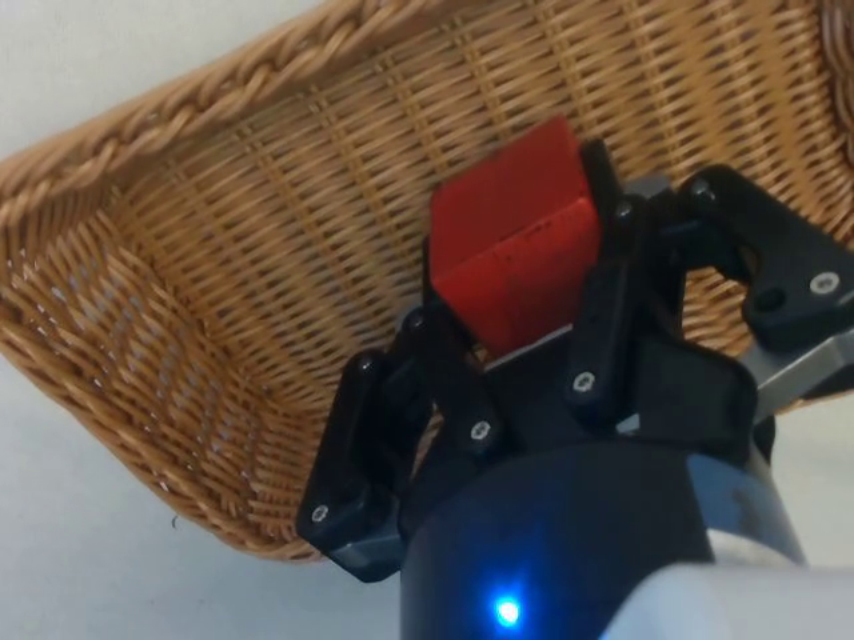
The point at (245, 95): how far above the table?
about 2.4 inches
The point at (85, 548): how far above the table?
about 0.0 inches
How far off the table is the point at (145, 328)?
about 1.2 inches
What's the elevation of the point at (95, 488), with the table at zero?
about 0.0 inches
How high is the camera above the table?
about 10.6 inches
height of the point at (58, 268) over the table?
about 1.6 inches
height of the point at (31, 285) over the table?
about 2.0 inches
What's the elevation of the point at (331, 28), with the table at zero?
about 2.4 inches
